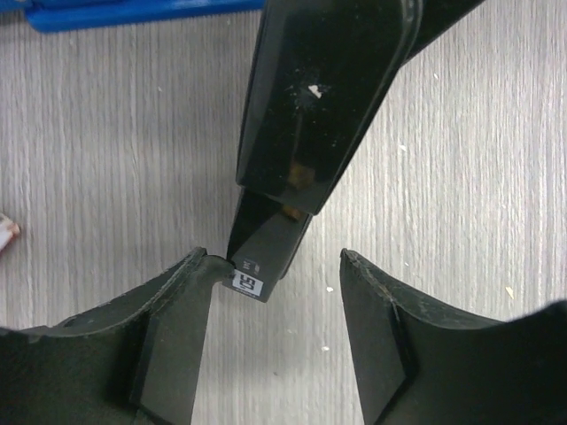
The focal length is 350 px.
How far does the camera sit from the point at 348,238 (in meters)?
0.203

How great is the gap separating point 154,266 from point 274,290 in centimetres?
6.6

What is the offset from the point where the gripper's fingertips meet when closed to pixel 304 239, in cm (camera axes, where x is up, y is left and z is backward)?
(0.4, -1.5, -4.9)

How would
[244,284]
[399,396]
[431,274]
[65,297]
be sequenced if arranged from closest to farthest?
[399,396], [244,284], [65,297], [431,274]

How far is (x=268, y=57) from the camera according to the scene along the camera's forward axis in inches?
2.85

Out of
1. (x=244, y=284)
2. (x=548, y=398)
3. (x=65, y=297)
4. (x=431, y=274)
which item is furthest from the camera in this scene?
(x=431, y=274)

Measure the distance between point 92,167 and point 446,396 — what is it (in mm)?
184

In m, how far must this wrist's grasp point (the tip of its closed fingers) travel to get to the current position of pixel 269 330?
0.066

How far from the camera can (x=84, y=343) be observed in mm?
52

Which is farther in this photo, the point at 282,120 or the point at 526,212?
the point at 526,212

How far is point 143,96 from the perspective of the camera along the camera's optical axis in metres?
0.183

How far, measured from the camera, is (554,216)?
22.6 centimetres

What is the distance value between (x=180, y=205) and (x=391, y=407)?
141 mm

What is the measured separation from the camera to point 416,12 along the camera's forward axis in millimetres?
62

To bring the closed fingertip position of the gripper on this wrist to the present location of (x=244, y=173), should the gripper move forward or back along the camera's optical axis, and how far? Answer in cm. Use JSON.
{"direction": "back", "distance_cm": 5.3}

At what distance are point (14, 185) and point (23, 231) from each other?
24mm

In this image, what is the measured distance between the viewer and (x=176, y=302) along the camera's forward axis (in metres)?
0.097

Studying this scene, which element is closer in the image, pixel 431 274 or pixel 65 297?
pixel 65 297

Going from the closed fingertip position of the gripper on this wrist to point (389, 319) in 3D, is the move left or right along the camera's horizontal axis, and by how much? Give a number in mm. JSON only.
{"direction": "right", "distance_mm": 29}

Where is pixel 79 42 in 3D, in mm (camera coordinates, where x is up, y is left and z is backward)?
(89, 106, -178)

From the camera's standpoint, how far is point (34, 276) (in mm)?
175

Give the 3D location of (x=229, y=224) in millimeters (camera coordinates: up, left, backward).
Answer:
(-5, 30, -191)

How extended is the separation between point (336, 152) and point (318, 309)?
0.443 ft

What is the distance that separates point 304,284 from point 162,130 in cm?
11.5

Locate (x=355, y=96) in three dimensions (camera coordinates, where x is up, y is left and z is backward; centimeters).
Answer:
(2.5, -1.5, -7.4)

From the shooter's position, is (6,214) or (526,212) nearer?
(6,214)

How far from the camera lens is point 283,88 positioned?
76 mm
